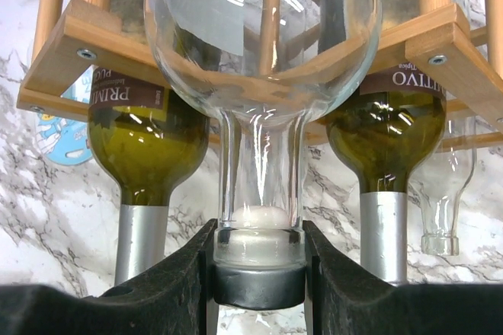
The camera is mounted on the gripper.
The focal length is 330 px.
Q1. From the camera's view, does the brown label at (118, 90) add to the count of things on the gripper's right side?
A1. no

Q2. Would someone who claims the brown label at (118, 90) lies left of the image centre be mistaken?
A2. no

